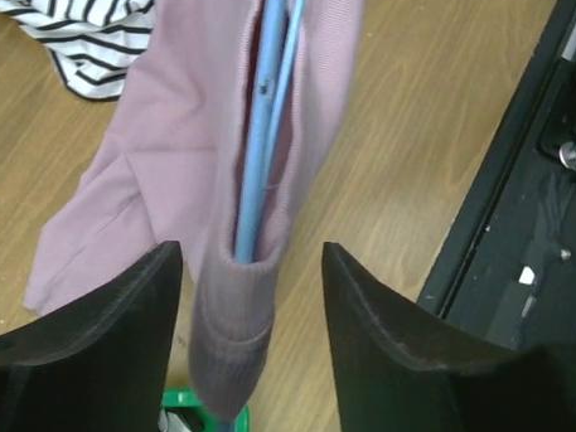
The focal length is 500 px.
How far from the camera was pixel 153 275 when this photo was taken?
11.3 cm

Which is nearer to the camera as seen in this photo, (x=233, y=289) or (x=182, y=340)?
(x=233, y=289)

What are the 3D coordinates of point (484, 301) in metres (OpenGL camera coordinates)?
(0.179, -0.078, -0.459)

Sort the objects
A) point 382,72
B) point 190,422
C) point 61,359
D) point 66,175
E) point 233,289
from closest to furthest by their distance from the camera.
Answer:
point 61,359 < point 233,289 < point 190,422 < point 66,175 < point 382,72

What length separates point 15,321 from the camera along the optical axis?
404 mm

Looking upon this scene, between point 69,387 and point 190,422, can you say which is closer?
point 69,387

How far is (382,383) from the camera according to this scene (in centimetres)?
7.1

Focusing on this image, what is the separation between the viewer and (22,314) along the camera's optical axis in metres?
0.406

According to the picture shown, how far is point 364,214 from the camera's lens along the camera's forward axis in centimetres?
45.7

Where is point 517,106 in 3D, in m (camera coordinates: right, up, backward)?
(0.231, 0.111, -0.497)

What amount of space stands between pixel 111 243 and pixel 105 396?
0.343 metres

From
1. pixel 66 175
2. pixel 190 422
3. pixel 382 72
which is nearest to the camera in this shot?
pixel 190 422

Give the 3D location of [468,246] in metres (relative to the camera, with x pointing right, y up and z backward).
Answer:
(0.168, -0.028, -0.467)

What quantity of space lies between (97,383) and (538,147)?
50.3 cm

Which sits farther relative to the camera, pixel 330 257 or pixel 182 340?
pixel 182 340

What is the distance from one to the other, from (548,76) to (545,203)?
5.35 inches

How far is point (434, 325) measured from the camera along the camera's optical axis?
0.085m

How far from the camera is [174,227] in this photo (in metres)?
0.391

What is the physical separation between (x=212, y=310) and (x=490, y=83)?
1.535ft

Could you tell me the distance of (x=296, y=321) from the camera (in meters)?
0.434

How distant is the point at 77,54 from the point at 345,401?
42.2cm

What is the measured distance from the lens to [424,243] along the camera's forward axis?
460 millimetres

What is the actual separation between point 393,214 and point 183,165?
0.646ft
